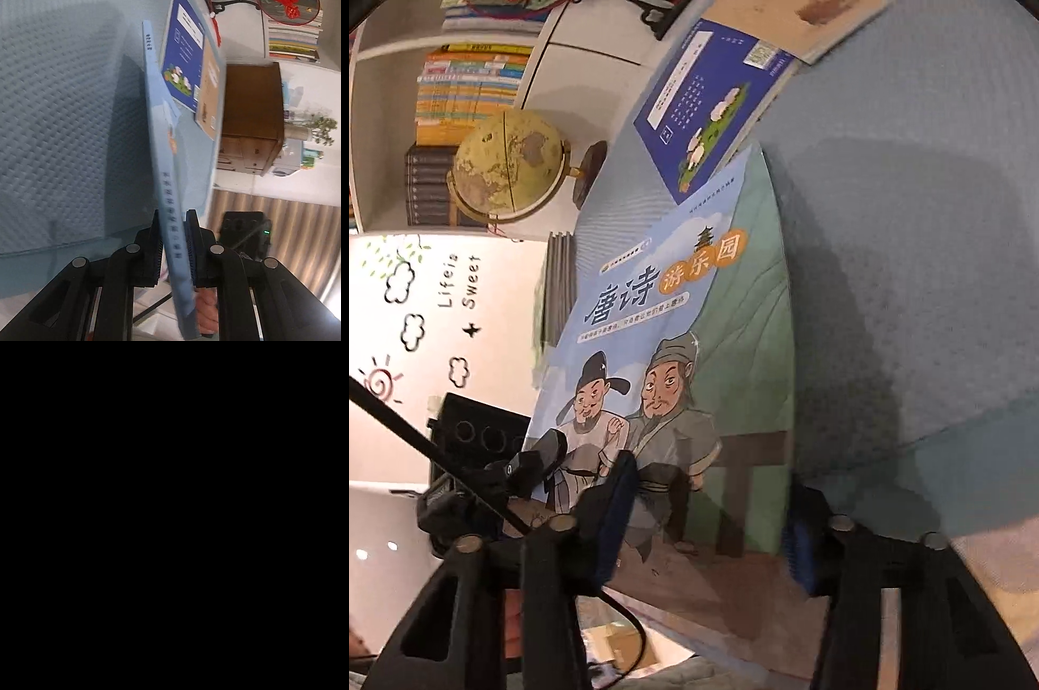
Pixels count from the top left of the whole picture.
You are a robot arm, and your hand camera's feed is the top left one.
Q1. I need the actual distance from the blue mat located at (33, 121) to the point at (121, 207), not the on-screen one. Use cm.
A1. roughly 12.0 cm

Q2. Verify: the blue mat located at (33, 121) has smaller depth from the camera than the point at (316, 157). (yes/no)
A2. yes

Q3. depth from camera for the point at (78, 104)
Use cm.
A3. roughly 11.1 cm

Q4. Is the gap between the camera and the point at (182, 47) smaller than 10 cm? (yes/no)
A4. no

